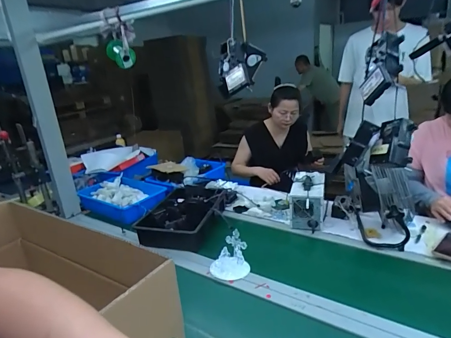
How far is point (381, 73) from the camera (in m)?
0.620
